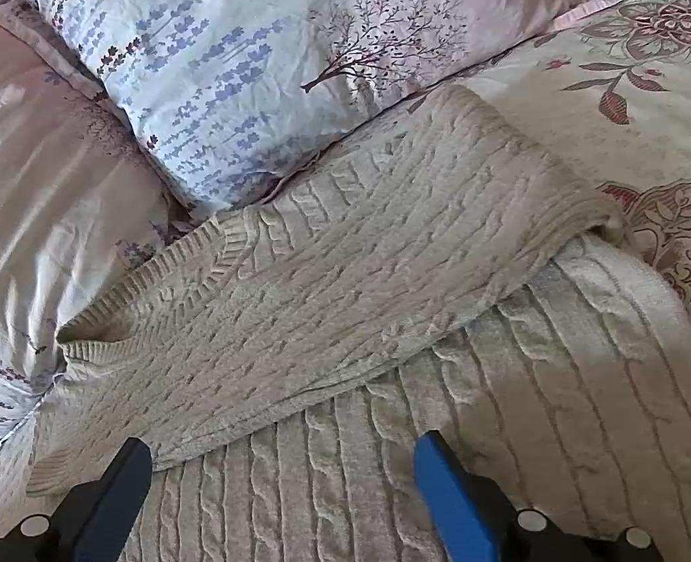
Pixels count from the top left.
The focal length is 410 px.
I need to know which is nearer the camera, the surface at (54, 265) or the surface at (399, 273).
the surface at (399, 273)
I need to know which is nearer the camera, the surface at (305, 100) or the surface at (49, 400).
the surface at (305, 100)
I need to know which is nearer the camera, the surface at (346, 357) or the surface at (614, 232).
the surface at (614, 232)
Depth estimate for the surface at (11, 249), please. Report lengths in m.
0.274 metres
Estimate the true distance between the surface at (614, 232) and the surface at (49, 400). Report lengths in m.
0.471 metres
